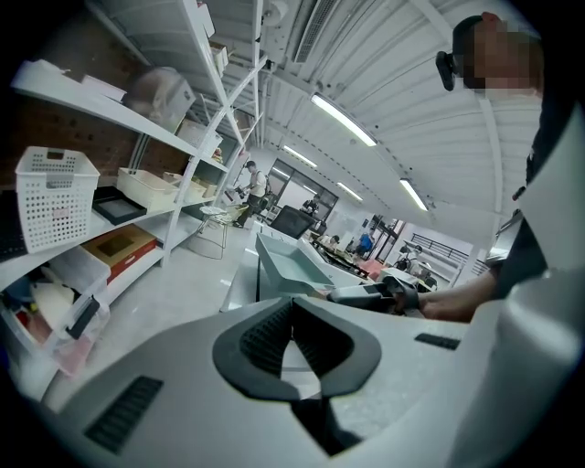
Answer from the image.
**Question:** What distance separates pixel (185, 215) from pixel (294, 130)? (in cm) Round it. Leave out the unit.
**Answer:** 337

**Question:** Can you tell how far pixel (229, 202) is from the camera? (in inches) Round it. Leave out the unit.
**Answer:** 109

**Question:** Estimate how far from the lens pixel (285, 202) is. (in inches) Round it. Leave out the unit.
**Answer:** 187

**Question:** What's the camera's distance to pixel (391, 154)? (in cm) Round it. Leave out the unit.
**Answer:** 217

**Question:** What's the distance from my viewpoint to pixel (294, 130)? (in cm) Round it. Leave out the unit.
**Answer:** 324

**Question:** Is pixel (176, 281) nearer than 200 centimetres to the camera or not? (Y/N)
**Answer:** Y

